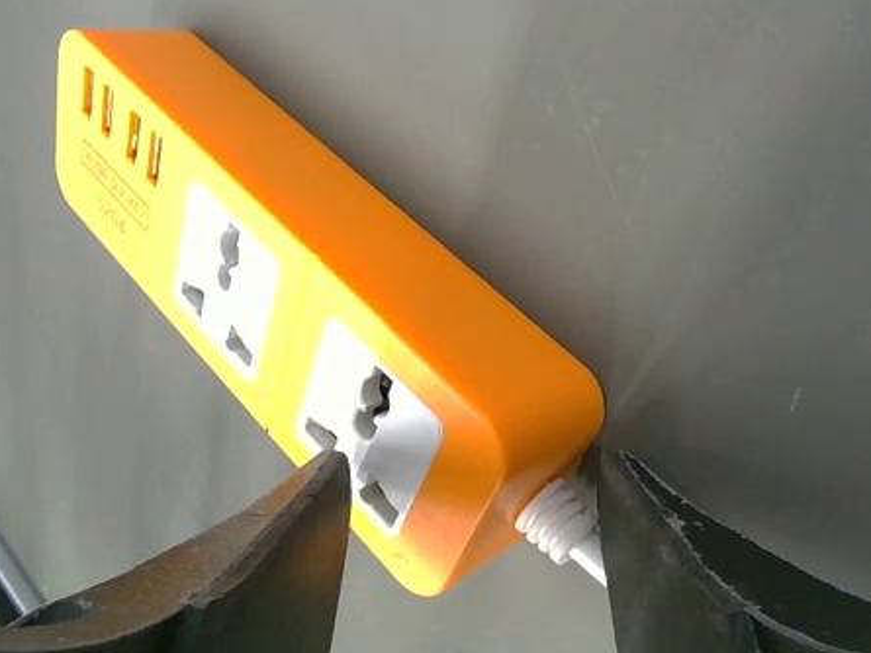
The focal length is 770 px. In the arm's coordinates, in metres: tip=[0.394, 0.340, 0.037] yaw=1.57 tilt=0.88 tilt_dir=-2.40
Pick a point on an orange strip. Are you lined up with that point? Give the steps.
Orange strip: at (327, 327)
Spot straight below the gripper: (474, 466)
Gap right in the picture ~ -0.021 m
Gap up in the picture ~ 0.028 m
Picture right, in the arm's axes = (cos(yaw), sin(yaw)) = (cos(1.57), sin(1.57)) = (0.001, 1.000)
Picture up, in the arm's axes = (-sin(yaw), cos(yaw)) = (-1.000, 0.001)
Move = gap right * picture right + gap up * picture up = -0.021 * (0.001, 1.000) + 0.028 * (-1.000, 0.001) = (-0.028, -0.021) m
Goal = tip + move = (0.394, 0.340) + (-0.028, -0.021) = (0.366, 0.319) m
Distance to move = sqrt((-0.028)**2 + (-0.021)**2) = 0.035 m
Lined up (within 0.02 m)? 0.035 >= 0.02, so no
